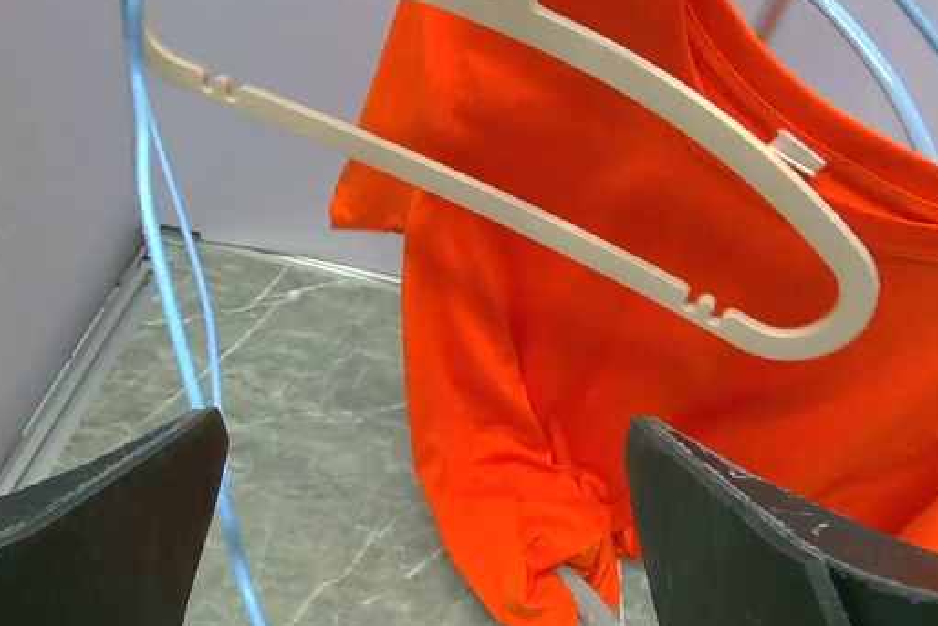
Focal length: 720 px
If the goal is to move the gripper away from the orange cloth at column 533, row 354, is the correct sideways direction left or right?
left
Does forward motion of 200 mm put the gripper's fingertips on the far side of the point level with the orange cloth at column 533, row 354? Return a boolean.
False
